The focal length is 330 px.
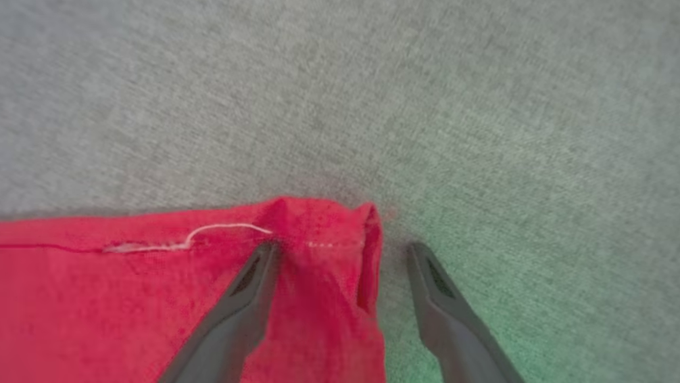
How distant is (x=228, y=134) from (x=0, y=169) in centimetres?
8.1

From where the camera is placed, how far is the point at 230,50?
0.107 metres

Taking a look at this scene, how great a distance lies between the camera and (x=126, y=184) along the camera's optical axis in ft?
0.345

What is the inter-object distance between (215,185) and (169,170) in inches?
0.63

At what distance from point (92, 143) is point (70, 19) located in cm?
4.3

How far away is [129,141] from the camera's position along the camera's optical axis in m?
0.107

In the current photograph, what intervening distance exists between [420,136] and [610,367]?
0.087m

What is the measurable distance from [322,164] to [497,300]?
0.213ft

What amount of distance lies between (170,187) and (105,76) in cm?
4.3

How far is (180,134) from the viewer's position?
0.105 meters

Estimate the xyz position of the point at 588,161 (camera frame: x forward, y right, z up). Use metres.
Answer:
(0.096, 0.072, 0.009)

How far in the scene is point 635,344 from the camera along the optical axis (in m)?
0.090

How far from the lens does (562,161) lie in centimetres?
9.7

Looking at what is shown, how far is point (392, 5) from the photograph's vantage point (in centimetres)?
10.5

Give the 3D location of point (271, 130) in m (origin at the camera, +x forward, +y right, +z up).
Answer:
(0.104, -0.021, 0.019)

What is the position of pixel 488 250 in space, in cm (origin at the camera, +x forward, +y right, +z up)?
(9.6, 4.3, -1.7)

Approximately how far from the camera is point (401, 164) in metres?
0.100

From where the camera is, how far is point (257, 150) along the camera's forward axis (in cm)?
10.3
